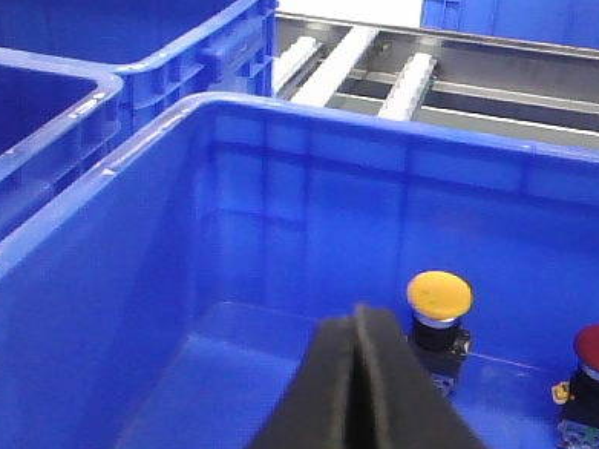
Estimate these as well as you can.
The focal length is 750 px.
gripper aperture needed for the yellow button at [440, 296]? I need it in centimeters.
3.5
